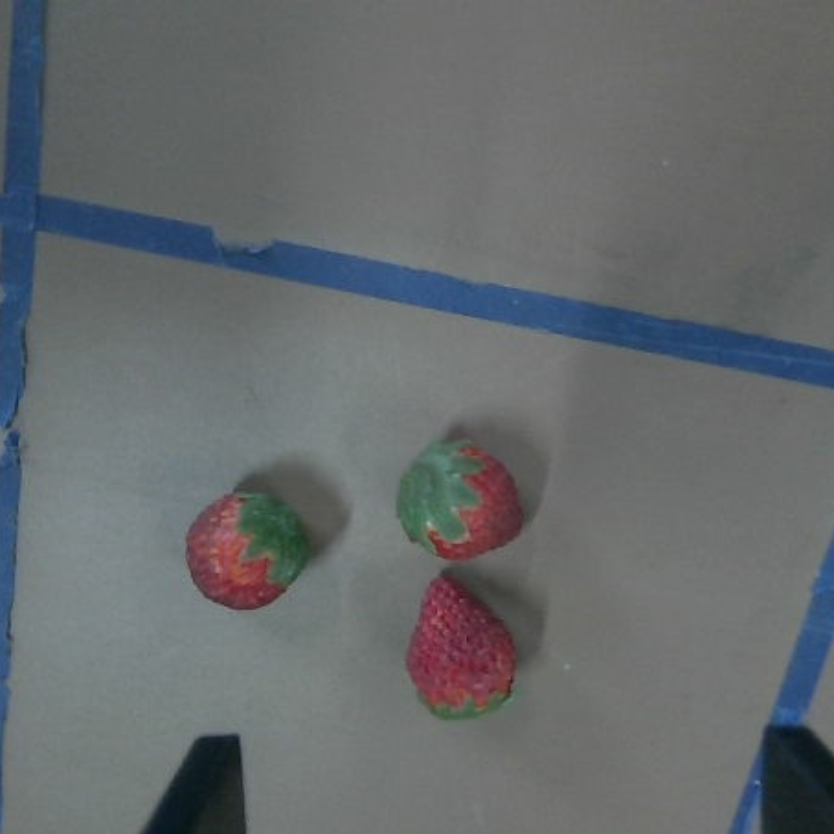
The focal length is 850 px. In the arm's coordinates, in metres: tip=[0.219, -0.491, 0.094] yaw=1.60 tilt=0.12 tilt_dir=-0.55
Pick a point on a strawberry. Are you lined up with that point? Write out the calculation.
Strawberry: pixel (248, 550)
Going straight down, the gripper lands at: (498, 574)
Offset right in the image ≈ -0.066 m
Offset up in the image ≈ 0.017 m
Image right, in the arm's axes = (cos(yaw), sin(yaw)) = (cos(1.60), sin(1.60)) = (-0.029, 1.000)
Image up, in the arm's axes = (-sin(yaw), cos(yaw)) = (-1.000, -0.029)
Move = offset right × image right + offset up × image up = -0.066 × (-0.029, 1.000) + 0.017 × (-1.000, -0.029) = (-0.015, -0.066) m
Target = tip + move = (0.219, -0.491) + (-0.015, -0.066) = (0.204, -0.557) m
Length of the move = √((-0.015)² + (-0.066)²) = 0.068 m
Lined up (within 0.02 m)? 0.068 ≥ 0.02, so no
